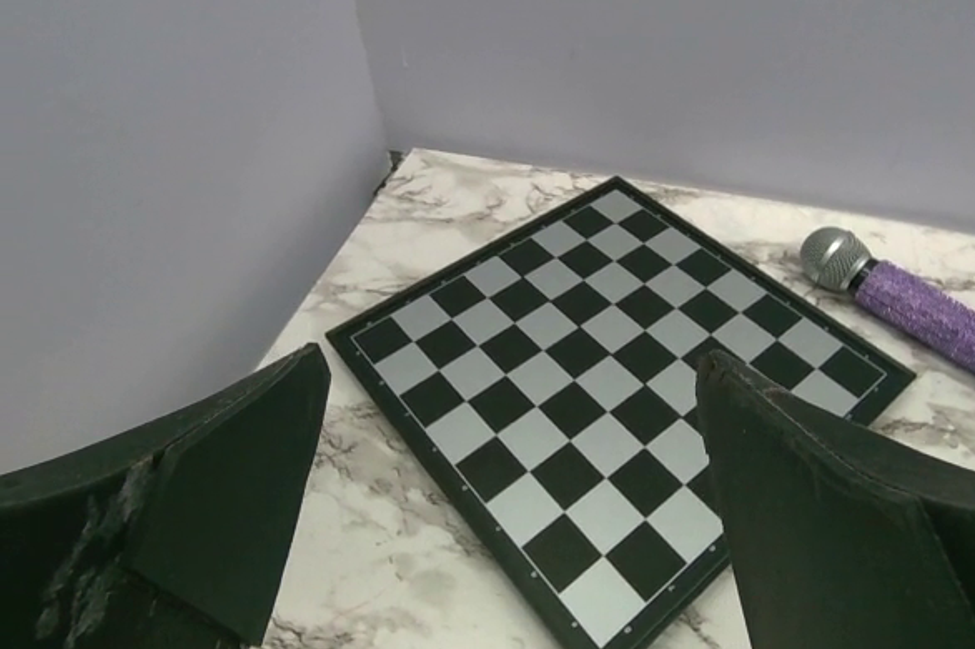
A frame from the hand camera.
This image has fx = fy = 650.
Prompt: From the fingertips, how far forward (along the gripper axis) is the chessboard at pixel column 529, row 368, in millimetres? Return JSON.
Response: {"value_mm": 181}

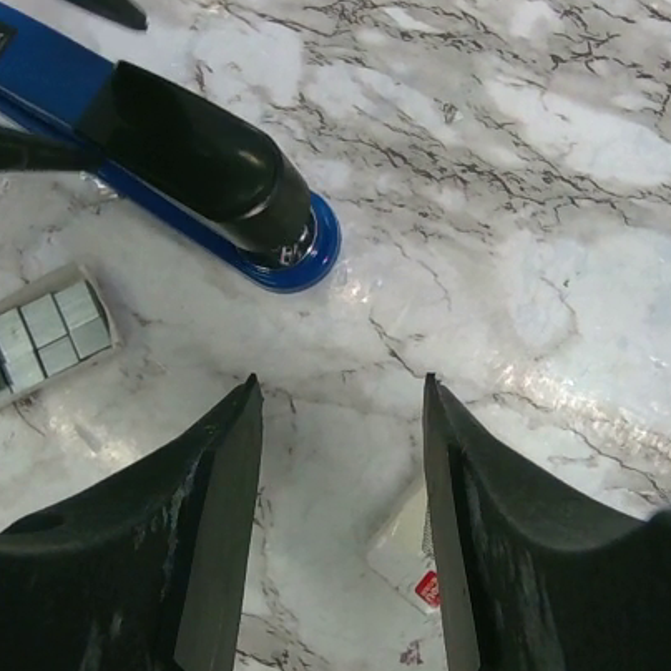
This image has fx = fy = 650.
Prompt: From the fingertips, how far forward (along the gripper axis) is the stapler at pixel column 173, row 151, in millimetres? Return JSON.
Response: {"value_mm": 61}

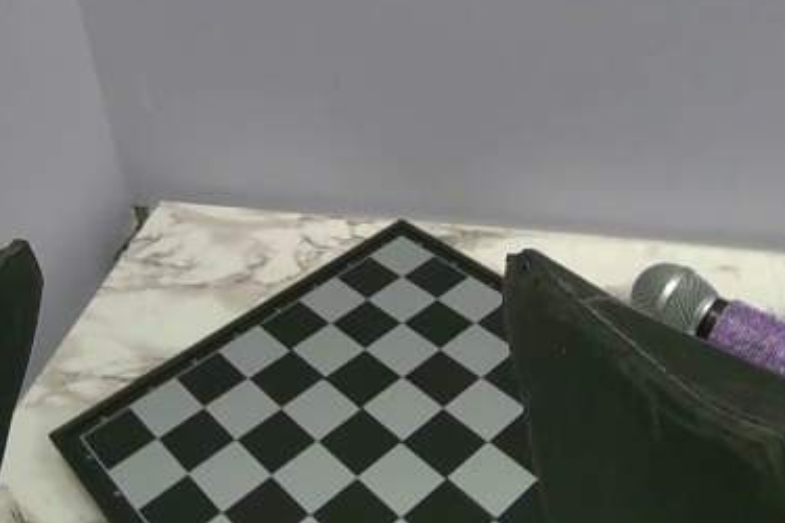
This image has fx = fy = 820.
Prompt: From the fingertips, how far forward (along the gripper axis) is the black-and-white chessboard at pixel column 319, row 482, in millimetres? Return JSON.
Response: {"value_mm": 82}

